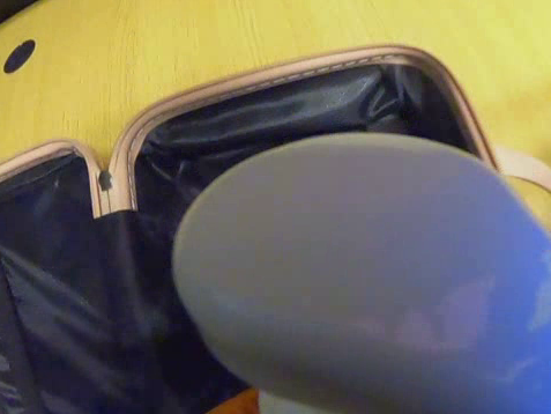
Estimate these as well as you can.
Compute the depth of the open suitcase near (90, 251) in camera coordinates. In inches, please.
About 8.8 in.

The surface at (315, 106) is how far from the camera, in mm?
About 238 mm.

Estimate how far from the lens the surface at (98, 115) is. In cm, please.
About 31.8 cm.

